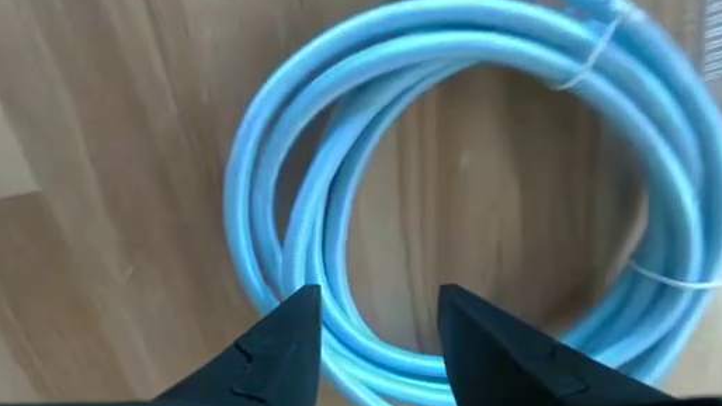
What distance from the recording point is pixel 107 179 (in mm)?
132

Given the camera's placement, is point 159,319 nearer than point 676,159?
No

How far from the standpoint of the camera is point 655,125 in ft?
0.41

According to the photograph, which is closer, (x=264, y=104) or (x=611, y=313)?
(x=264, y=104)

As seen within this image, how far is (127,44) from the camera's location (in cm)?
12.0

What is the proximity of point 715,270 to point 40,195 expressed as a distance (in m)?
0.20

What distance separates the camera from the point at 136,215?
138 millimetres

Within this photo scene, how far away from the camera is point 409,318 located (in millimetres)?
167

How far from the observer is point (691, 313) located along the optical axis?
142 millimetres

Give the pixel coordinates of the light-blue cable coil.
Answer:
[489,210]

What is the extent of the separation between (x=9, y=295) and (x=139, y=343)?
0.145 feet

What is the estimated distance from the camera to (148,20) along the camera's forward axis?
0.12 meters

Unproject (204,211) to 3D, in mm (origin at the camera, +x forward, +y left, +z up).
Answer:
(141, 49, -3)

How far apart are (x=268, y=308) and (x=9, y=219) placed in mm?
84

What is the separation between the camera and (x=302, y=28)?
0.12 meters

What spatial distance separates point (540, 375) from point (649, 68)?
0.10 metres

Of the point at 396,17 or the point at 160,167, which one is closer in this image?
the point at 396,17

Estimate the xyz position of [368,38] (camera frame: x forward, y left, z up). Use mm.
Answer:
(114, -2, 41)
